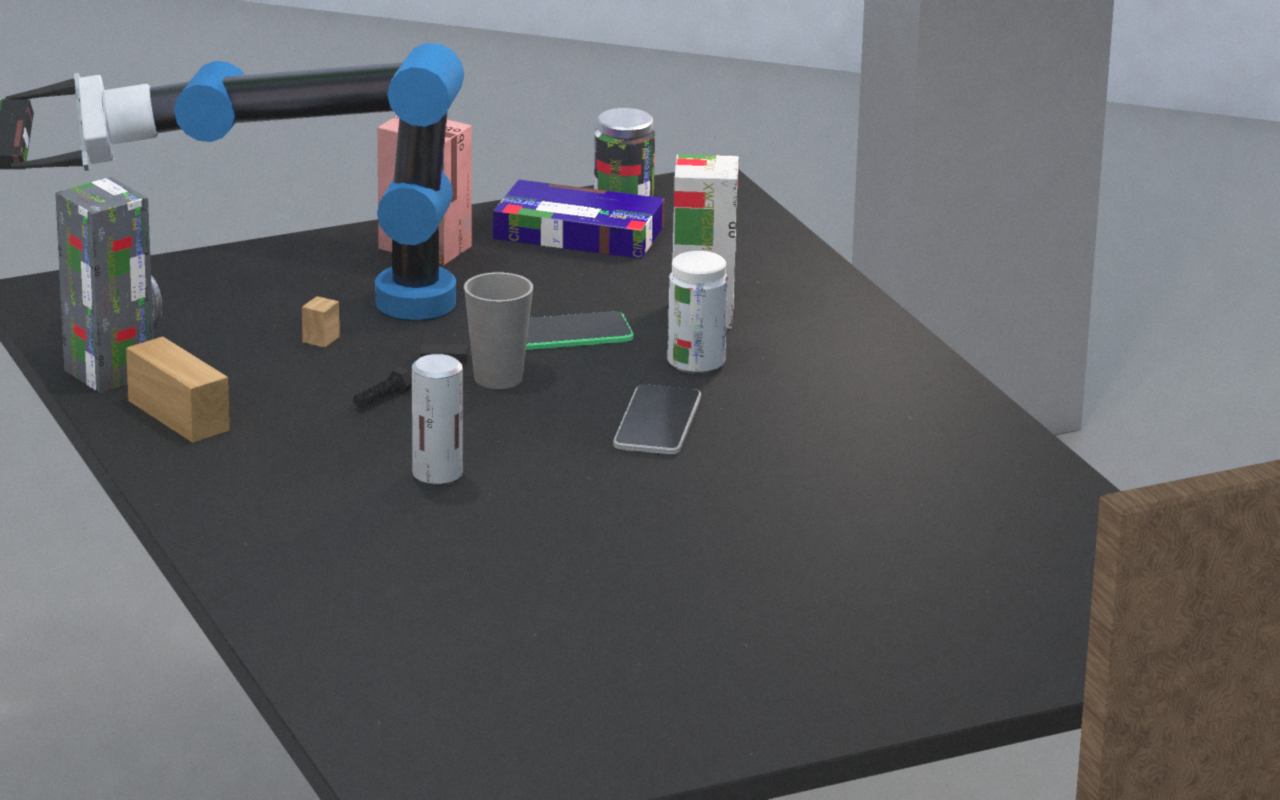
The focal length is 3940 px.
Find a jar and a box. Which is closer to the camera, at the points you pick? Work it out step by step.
Jar: pixel (625, 152), depth ≈ 481.9 cm
Box: pixel (103, 279), depth ≈ 433.3 cm
Comparison: 433.3 < 481.9
Closer to the camera: box
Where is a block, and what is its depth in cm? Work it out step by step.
Location: (320, 321)
Edge pixels: (321, 297), (321, 346)
Size in pixels = 346 - 297 = 49 px
Real size ≈ 5.6 cm
Depth = focal length × real size / size in pixels = 3940 × 5.6 / 49 = 450.3 cm
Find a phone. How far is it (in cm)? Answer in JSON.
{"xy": [657, 419], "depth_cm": 433.7}
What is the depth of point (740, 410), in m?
4.380
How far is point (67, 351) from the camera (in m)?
4.419
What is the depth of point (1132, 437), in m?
6.181
